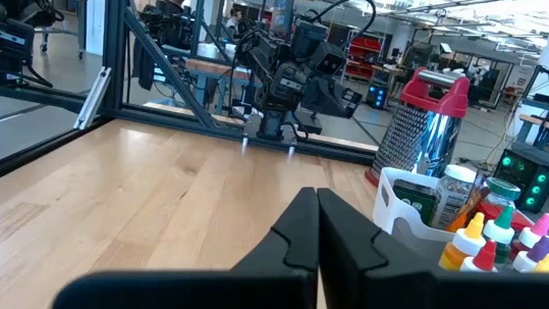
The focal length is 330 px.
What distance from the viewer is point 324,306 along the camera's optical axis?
1.112 ft

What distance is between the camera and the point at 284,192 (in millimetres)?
569

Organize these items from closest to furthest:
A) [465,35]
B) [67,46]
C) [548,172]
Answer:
[548,172]
[465,35]
[67,46]

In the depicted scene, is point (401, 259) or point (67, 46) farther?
point (67, 46)

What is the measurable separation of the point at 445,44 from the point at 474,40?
40.0 centimetres

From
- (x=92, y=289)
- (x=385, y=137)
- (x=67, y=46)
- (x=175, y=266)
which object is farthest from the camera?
(x=67, y=46)

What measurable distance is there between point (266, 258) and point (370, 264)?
0.76 inches

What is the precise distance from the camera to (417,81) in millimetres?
646

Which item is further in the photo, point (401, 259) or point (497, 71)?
point (497, 71)

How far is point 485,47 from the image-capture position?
478.3 cm

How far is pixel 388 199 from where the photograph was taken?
18.17 inches

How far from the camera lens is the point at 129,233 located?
38.9 centimetres

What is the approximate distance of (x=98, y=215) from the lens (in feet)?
1.34

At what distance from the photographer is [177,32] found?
219.1 centimetres

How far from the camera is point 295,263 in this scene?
0.199ft

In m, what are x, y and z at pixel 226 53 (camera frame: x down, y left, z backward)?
(-0.663, 0.312, -2.167)

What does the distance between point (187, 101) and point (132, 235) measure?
1.343 feet

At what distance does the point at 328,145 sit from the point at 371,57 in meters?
4.91

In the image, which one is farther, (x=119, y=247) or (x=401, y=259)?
(x=119, y=247)

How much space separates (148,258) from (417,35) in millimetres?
5544

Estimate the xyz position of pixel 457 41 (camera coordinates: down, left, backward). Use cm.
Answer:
(-171.5, -278.5, -484.1)

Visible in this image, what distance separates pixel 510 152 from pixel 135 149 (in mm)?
3707

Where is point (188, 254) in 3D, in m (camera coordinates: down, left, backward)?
(0.111, 0.095, -0.374)
